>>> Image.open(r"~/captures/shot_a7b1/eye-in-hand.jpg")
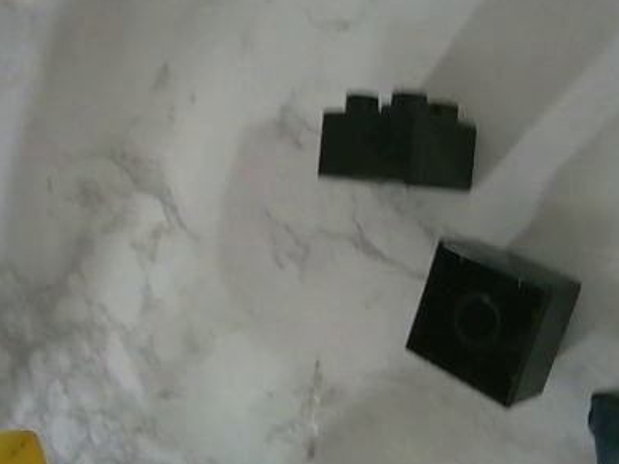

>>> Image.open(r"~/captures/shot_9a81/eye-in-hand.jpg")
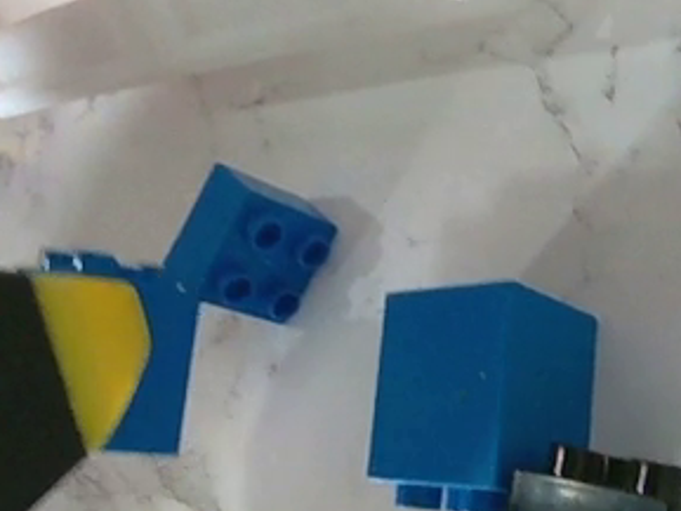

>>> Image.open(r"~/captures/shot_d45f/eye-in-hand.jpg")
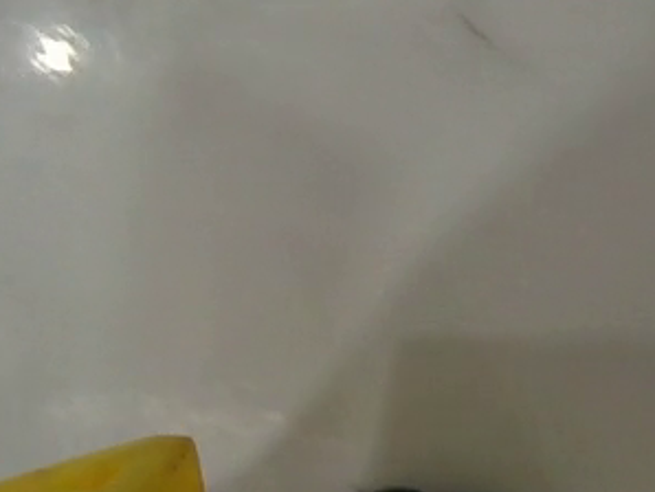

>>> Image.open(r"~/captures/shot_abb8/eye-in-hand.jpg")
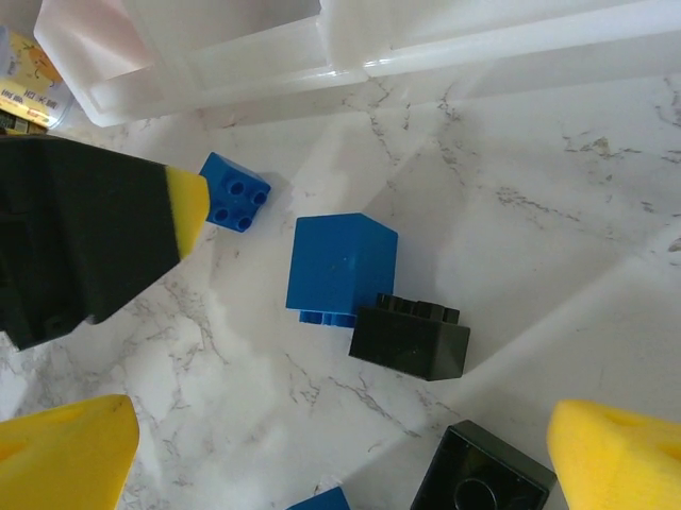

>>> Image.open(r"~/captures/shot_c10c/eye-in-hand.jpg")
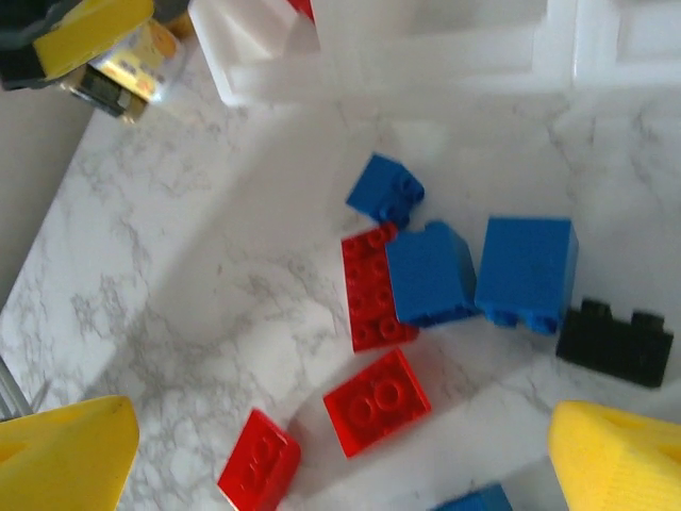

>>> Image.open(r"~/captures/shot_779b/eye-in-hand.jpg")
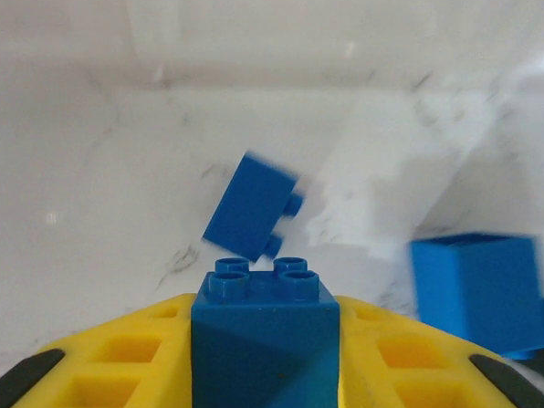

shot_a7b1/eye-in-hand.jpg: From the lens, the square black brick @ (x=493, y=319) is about fifteen centimetres away.
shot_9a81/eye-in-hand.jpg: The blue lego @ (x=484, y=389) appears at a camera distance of seventeen centimetres.
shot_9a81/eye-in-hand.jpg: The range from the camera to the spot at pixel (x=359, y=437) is twenty-three centimetres.
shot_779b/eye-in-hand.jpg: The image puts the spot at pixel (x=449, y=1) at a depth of sixteen centimetres.
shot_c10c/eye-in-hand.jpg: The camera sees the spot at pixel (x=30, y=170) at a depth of fifty-five centimetres.
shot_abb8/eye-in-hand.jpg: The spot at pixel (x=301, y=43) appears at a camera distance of eighteen centimetres.
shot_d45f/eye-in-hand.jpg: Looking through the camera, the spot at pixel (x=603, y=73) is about eleven centimetres away.
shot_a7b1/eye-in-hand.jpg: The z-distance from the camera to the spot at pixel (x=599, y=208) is fifteen centimetres.
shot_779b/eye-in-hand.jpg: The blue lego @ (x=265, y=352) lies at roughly eight centimetres from the camera.
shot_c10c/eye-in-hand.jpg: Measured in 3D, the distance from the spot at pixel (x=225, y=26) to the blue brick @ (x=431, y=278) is twenty-four centimetres.
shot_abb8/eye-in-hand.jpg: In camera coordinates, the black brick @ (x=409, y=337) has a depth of fourteen centimetres.
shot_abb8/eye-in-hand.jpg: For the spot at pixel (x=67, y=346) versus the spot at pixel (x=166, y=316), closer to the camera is the spot at pixel (x=166, y=316).
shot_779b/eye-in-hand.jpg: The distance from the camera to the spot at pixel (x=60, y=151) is fourteen centimetres.
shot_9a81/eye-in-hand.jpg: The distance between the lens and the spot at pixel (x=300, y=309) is twenty-six centimetres.
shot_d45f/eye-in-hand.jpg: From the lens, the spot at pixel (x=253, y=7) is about twelve centimetres away.
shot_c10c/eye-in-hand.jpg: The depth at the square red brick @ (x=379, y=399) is nineteen centimetres.
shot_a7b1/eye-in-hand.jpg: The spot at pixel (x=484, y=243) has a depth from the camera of seventeen centimetres.
